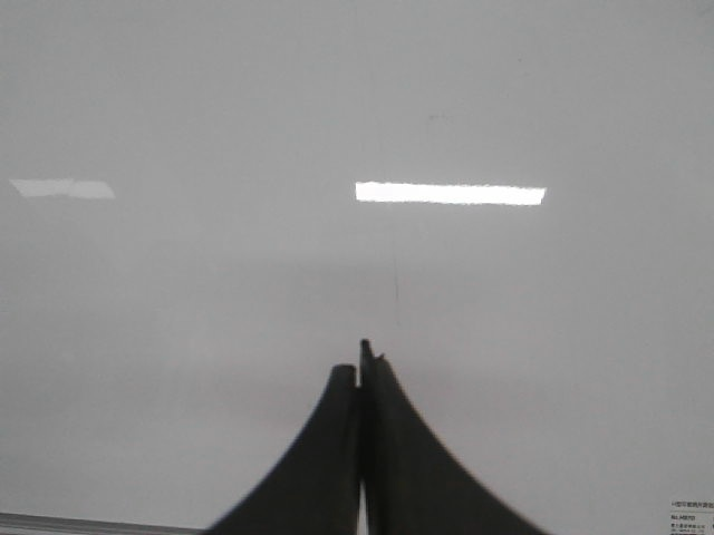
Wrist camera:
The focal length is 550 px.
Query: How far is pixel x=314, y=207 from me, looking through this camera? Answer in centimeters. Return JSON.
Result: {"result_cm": 31.4}
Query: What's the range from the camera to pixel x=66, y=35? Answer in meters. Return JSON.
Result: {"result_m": 0.325}
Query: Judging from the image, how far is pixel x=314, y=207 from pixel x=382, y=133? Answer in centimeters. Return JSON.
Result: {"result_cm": 5.7}
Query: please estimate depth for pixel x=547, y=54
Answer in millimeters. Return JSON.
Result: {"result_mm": 298}
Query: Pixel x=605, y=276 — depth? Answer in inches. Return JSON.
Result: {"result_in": 11.8}
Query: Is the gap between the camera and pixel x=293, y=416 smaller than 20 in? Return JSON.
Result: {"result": true}
